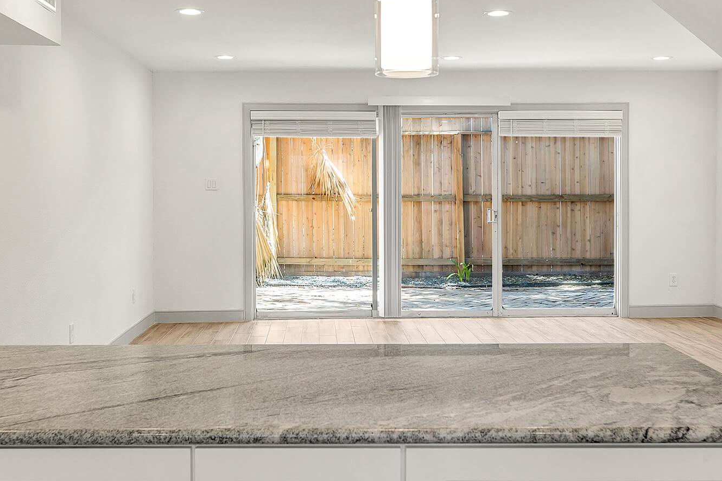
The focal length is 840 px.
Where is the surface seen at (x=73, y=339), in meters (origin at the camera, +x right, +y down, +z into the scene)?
(-1.87, 0.64, 5.45)

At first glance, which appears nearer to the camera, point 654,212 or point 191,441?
point 191,441

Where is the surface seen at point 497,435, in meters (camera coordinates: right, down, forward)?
(0.24, 0.35, 1.49)

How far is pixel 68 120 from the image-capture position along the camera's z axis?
541 centimetres

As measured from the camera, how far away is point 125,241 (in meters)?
6.84

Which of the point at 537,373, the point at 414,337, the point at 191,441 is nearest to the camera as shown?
the point at 191,441

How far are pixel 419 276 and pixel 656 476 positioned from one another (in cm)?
675

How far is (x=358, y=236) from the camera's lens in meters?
8.20

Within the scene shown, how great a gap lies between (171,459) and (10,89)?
11.5 feet

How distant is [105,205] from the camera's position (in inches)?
245

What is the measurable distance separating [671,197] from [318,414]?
283 inches

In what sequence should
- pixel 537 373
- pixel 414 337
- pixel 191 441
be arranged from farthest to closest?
1. pixel 414 337
2. pixel 537 373
3. pixel 191 441

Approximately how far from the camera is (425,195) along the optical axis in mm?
8157

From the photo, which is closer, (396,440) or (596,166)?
(396,440)

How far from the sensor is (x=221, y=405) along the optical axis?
1.66 meters

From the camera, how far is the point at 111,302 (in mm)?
6379

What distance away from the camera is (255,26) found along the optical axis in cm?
575

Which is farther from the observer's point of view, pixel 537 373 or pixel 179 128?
pixel 179 128

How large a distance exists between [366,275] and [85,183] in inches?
127

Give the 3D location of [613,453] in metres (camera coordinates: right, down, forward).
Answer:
(0.46, 0.39, 1.51)

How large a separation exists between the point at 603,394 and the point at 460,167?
6.51 m

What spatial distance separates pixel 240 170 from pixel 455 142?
2.09 m

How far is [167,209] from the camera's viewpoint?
7911mm
